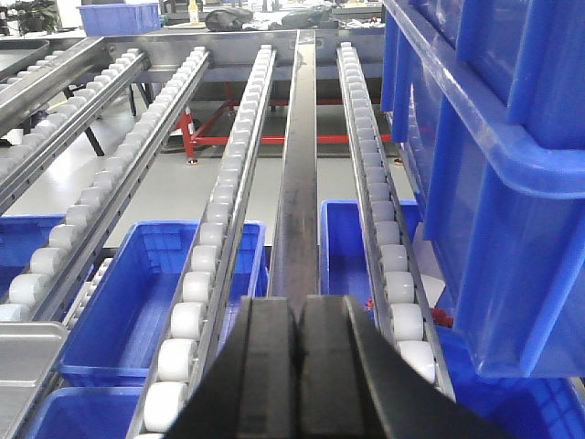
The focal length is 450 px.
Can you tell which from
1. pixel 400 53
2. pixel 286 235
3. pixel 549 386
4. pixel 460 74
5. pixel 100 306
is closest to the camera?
pixel 460 74

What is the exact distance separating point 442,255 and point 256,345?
0.284 m

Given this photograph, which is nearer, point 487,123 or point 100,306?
point 487,123

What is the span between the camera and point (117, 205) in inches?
21.84

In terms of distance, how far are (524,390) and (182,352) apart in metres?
0.683

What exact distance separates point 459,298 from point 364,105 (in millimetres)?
498

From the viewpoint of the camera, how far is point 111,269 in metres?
0.967

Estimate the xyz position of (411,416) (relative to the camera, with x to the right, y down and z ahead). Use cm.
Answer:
(1.8, 3.2, 6.7)

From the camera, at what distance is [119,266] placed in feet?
3.246

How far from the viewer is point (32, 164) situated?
61.2cm

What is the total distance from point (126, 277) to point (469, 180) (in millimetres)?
887

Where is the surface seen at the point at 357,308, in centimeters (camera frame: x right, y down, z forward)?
(1.6, 2.5, 10.7)

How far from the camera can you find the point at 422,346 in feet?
1.104

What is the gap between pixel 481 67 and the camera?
0.907ft

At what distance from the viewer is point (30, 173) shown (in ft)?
2.024

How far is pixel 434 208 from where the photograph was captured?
0.355 metres

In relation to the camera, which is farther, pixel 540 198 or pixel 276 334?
pixel 540 198

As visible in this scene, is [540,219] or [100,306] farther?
[100,306]

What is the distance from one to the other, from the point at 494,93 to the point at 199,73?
30.90 inches

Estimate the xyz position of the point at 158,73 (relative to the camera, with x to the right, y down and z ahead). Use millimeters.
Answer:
(-306, -296, 1038)

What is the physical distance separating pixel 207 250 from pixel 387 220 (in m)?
0.184

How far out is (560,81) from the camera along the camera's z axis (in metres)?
0.190

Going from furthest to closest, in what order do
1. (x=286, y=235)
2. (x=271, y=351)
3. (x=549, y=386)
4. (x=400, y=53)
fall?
(x=549, y=386) → (x=400, y=53) → (x=286, y=235) → (x=271, y=351)
